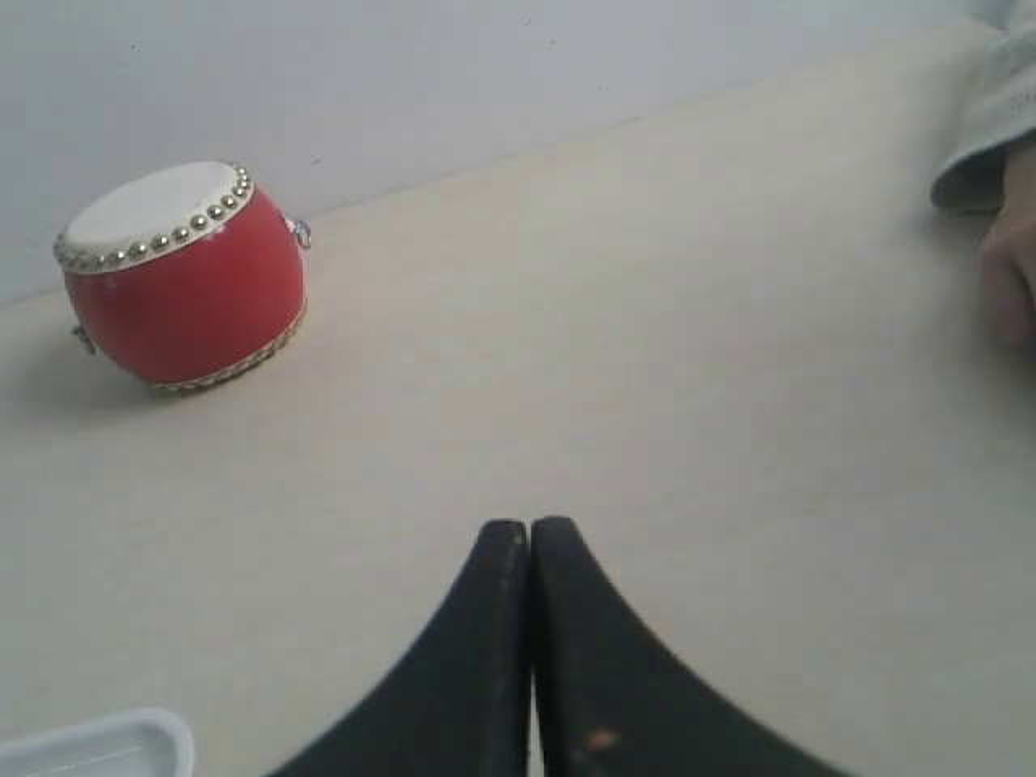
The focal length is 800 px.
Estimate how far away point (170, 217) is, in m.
0.45
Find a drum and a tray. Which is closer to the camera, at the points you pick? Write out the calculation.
Drum: at (183, 275), depth ~ 45.0 cm
Tray: at (97, 747), depth ~ 30.8 cm
Comparison: 30.8 < 45.0
Answer: tray
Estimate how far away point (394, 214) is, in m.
0.64
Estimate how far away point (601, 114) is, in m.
0.66
